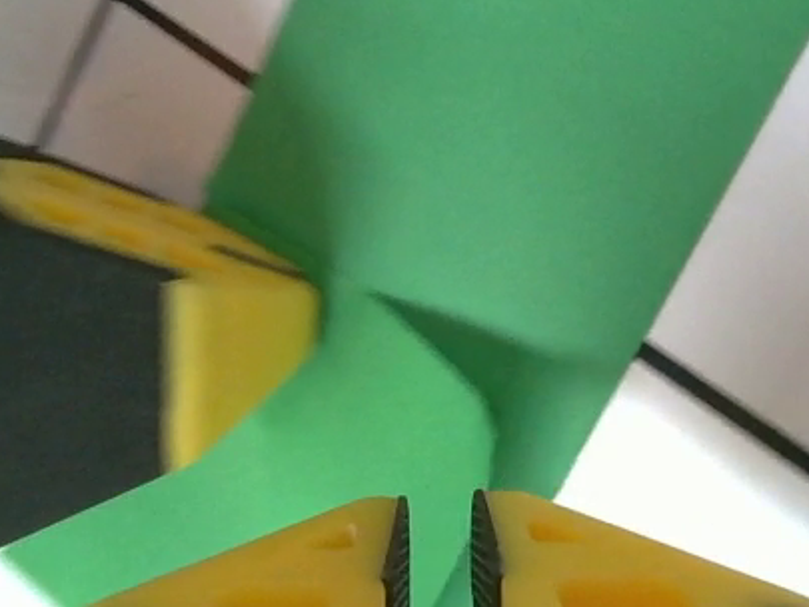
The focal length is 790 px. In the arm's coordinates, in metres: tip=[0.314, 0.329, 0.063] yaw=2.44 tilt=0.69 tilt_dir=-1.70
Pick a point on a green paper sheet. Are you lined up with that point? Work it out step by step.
Green paper sheet: at (586, 96)
Where the gripper would land if lowered straight down: (562, 461)
Error right in the image ~ 0.008 m
Error up in the image ~ 0.065 m
Image right, in the arm's axes = (cos(yaw), sin(yaw)) = (cos(2.44), sin(2.44)) = (-0.764, 0.645)
Image up, in the arm's axes = (-sin(yaw), cos(yaw)) = (-0.645, -0.764)
Move = error right * image right + error up * image up = 0.008 * (-0.764, 0.645) + 0.065 * (-0.645, -0.764) = (-0.048, -0.045) m
Goal = tip + move = (0.314, 0.329) + (-0.048, -0.045) = (0.266, 0.284) m
Distance to move = sqrt((-0.048)**2 + (-0.045)**2) = 0.066 m
Lined up (within 0.02 m)? 0.066 >= 0.02, so no
